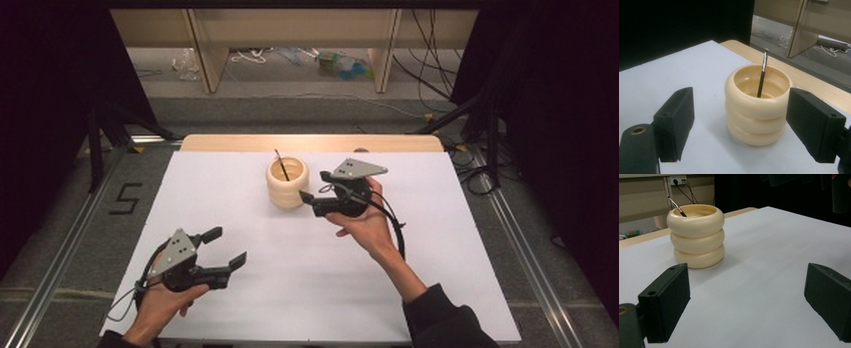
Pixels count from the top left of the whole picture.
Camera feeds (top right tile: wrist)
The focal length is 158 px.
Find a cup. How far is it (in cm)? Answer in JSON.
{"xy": [757, 109], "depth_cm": 19.4}
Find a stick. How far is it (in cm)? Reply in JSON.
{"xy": [761, 76], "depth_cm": 25.0}
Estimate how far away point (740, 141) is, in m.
0.262
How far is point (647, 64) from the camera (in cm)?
44.4
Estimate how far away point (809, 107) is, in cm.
8.0
